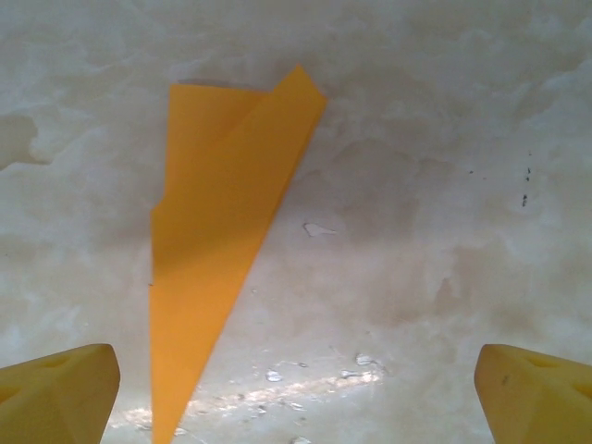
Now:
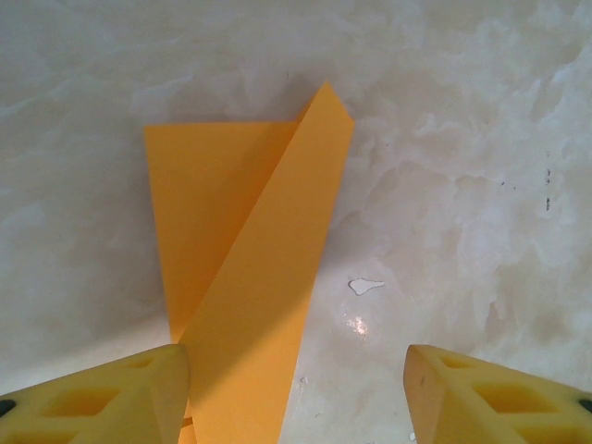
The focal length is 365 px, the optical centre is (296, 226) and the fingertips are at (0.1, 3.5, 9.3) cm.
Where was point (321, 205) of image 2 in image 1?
[283, 155]
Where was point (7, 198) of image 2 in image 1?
[89, 120]
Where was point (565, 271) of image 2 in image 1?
[540, 271]
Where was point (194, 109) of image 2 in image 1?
[208, 79]
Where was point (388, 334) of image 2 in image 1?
[333, 276]
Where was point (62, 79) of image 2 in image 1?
[131, 53]
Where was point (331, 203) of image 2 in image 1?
[293, 156]
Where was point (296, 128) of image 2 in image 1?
[269, 95]
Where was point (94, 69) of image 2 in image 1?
[151, 49]
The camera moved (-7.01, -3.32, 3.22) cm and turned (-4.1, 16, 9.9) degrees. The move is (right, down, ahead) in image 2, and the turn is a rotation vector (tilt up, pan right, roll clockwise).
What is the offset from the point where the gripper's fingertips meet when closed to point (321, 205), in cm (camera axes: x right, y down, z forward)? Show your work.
In image 1: (283, 155)
Lens distortion: small
With the camera's turn undone = (283, 155) rotated by (4.1, -16, -9.9) degrees = (161, 135)
Disparity in x = 161 - 321 = -160 px
Pixels from centre = 161 - 296 = -135 px
Depth = (focal length × move right - pixels from centre × move ahead) / disparity = (365 × (-7.01) - (-135) × 3.22) / (-160) = (-2558.65 - (-434.7)) / (-160) = -2123.95 / (-160) = 13.3 cm
Right of the camera = (x - centre x) × depth / focal length = (321 - 296) × 13.3 / 365 = 0.9 cm
Down from the camera = (y - centre y) × depth / focal length = (205 - 226) × 13.3 / 365 = -0.8 cm
From the fingertips = (right, down, depth) - fingertips = (0.9, -0.8, 13.3) - (0.1, 3.5, 9.3) = (0.8, -4.3, 4.0) cm
Between the fingers? no
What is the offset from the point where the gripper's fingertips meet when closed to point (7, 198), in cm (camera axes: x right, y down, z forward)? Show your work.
In image 1: (89, 120)
Lens distortion: small
With the camera's turn undone = (89, 120) rotated by (4.1, -16, -9.9) degrees = (-108, 118)
Disparity in x = -108 - 7 = -115 px
Pixels from centre = -108 - 296 = -404 px
Depth = (focal length × move right - pixels from centre × move ahead) / disparity = (365 × (-7.01) - (-404) × 3.22) / (-115) = (-2558.65 - (-1300.88)) / (-115) = -1257.77 / (-115) = 10.9 cm
Right of the camera = (x - centre x) × depth / focal length = (7 - 296) × 10.9 / 365 = -8.6 cm
Down from the camera = (y - centre y) × depth / focal length = (198 - 226) × 10.9 / 365 = -0.8 cm
From the fingertips = (right, down, depth) - fingertips = (-8.6, -0.8, 10.9) - (0.1, 3.5, 9.3) = (-8.7, -4.3, 1.6) cm
Between the fingers? no
